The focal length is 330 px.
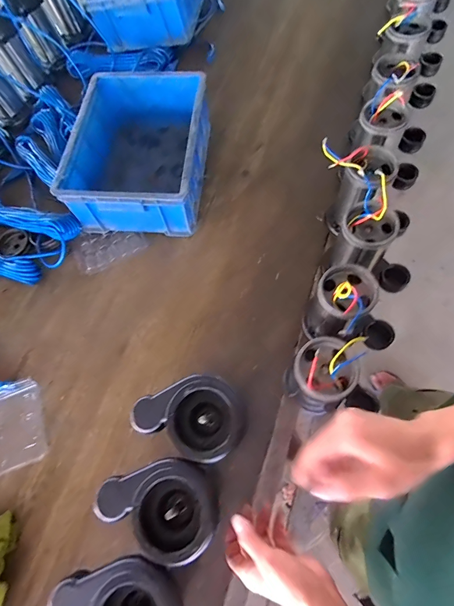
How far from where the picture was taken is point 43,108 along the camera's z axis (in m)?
1.03

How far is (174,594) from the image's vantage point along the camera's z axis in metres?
0.42

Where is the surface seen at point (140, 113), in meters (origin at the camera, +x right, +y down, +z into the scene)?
(-0.242, -0.530, 0.925)

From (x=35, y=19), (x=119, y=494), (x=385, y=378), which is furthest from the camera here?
(x=385, y=378)

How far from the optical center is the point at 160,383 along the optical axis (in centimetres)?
68.6

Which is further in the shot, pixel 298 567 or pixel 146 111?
pixel 146 111

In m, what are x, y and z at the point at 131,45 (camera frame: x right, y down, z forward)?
(-0.305, -0.824, 1.058)

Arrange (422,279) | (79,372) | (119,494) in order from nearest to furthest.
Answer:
(119,494) < (79,372) < (422,279)

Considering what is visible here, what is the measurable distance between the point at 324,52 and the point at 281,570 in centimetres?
119.4

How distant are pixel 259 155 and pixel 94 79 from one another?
1.548 ft

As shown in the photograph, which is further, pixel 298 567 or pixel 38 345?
pixel 38 345

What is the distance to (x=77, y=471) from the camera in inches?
26.45

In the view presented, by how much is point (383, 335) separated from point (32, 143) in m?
1.06

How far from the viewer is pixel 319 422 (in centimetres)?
60.9

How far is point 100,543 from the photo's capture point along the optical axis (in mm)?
589

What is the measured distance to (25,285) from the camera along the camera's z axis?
81.6 centimetres

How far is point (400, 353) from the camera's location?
1413mm

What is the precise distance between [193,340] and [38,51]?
1138 millimetres

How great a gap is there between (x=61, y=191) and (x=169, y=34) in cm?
68.4

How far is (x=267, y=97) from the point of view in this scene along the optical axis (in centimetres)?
99.6

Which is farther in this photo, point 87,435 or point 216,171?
point 216,171

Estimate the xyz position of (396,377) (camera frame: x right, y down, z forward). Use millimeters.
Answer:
(695, 308, 1360)

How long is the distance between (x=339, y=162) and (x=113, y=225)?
540 millimetres
